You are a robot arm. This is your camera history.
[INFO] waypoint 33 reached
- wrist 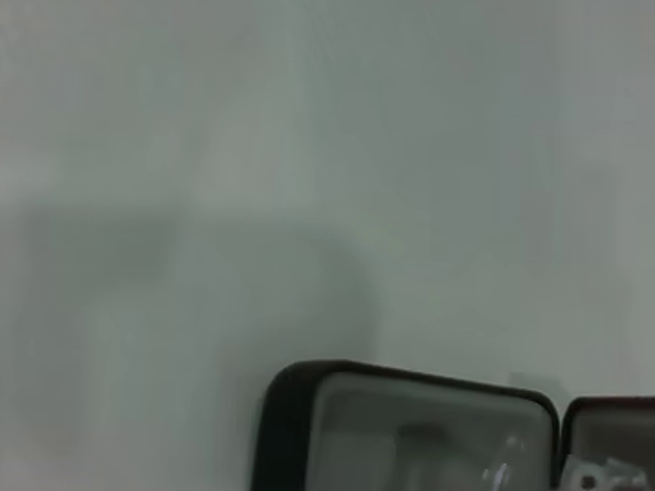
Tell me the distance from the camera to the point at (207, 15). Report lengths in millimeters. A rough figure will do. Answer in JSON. {"value_mm": 185}
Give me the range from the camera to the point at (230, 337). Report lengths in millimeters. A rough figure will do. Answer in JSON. {"value_mm": 184}
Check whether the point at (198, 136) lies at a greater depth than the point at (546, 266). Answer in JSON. {"value": false}
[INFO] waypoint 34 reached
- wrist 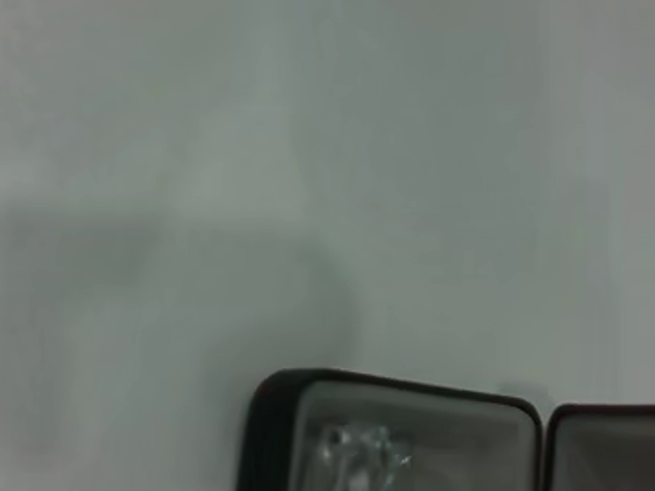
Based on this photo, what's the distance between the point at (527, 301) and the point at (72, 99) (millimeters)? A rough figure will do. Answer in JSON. {"value_mm": 112}
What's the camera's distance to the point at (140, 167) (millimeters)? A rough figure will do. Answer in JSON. {"value_mm": 179}
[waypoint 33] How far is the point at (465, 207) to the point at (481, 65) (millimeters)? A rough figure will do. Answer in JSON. {"value_mm": 30}
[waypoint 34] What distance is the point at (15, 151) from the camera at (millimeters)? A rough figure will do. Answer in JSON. {"value_mm": 165}
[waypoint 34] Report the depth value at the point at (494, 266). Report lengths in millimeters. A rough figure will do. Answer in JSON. {"value_mm": 232}
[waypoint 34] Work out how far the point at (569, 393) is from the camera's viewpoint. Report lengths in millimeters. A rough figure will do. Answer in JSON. {"value_mm": 246}
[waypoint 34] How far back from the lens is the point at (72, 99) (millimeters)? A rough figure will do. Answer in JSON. {"value_mm": 171}
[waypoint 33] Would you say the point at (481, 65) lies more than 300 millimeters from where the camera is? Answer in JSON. {"value": false}
